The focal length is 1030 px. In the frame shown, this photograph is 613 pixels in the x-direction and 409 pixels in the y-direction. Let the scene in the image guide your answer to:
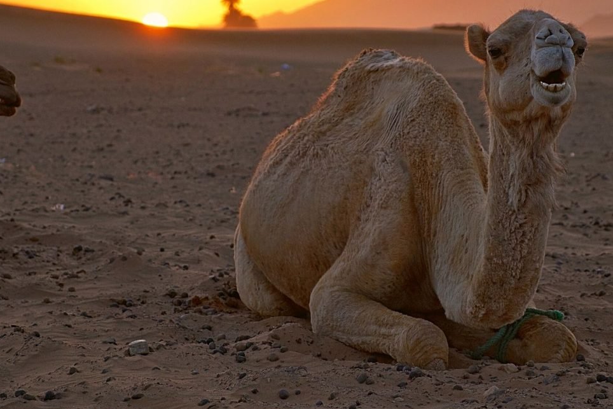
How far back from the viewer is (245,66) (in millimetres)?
37463

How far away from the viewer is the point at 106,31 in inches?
2480

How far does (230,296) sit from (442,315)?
1.85 meters

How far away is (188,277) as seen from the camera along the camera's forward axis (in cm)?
770

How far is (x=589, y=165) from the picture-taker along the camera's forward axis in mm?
14040

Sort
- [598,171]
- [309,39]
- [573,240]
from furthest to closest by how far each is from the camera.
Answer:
[309,39], [598,171], [573,240]

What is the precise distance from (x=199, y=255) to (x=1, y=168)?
5140 mm

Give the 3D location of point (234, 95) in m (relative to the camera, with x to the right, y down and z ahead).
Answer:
(-1.66, -2.52, 23.75)

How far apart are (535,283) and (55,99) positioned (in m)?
18.9

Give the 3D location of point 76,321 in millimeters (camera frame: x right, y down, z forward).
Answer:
(-1403, 713, 6344)

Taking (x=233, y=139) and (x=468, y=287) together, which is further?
(x=233, y=139)

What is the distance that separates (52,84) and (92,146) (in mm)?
11559

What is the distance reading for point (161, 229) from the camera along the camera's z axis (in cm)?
954

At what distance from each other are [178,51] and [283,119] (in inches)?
1204

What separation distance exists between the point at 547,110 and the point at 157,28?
65.1 meters

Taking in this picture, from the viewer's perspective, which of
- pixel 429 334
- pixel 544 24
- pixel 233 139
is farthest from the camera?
pixel 233 139

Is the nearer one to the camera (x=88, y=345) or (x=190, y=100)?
(x=88, y=345)

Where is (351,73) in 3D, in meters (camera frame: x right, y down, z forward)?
(0.30, -0.85, 6.67)

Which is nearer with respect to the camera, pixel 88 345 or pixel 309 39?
pixel 88 345

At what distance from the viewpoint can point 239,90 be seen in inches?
981

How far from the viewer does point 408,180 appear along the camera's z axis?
5.75 meters

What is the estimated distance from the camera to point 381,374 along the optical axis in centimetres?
505

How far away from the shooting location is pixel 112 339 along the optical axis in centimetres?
595
